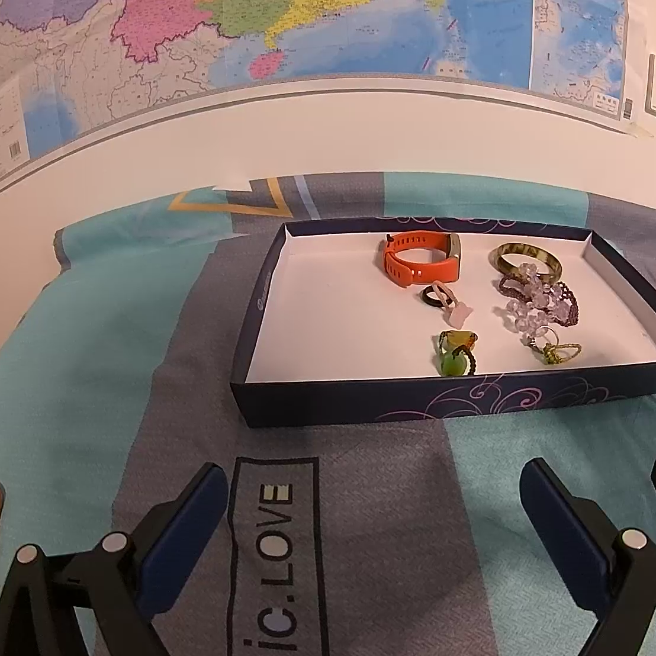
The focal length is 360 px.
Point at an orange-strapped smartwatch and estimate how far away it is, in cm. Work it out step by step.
Position in the image: (404, 272)
Opposite edges: (384, 261), (460, 254)
Apparent size = sqrt((460 - 384)^2 + (261 - 254)^2) = 76 px
Physical size: about 5.6 cm
Depth = focal length * physical size / apparent size = 360 * 5.6 / 76 = 26.5 cm
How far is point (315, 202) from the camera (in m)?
0.356
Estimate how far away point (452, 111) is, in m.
0.311
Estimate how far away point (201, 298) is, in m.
0.255
